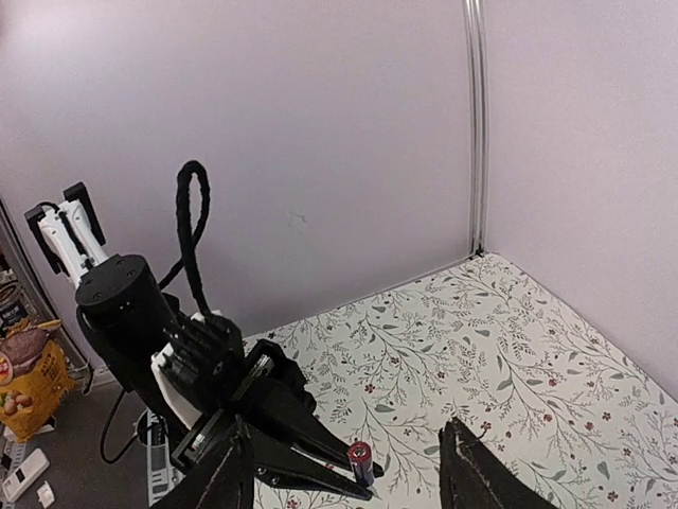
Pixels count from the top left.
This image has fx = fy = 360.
### How much do I need to move up or down, in my own frame, to center the gripper on the battery at pixel x=358, y=451 (millimeters)? No need to be exact.
55 down

### How far must the end effector move forward until its tips are level with the battery at pixel x=358, y=451 (millimeters)? No need to be exact.
31

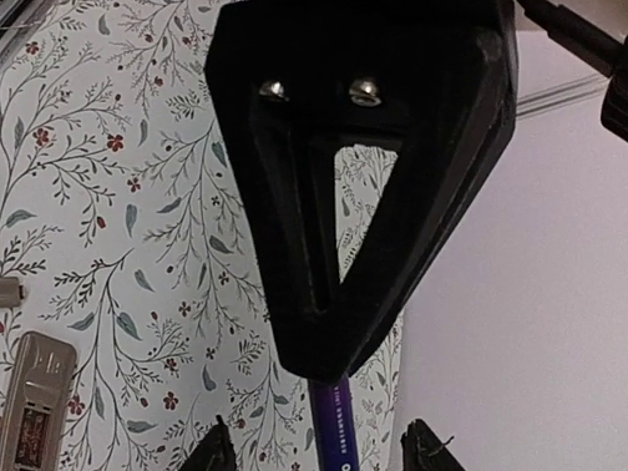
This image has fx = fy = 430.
### How much do I need to move up or down, in my own frame, to center the gripper on the slim purple battery (millimeters)? No need to be exact.
8 up

### How far must the end effector move forward until its tips are level with the slim purple battery (millimeters)? No need to be exact.
6

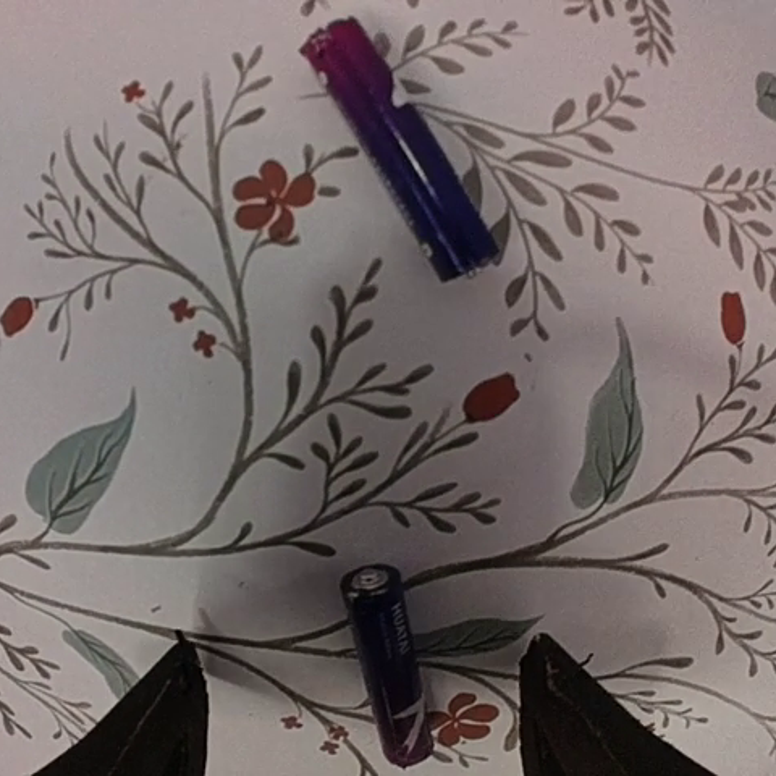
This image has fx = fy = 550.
### How much do I need to move up or down, in my own frame, to center the gripper on the dark purple battery at pixel x=372, y=589 (millimeters)? No need to be exact.
22 up

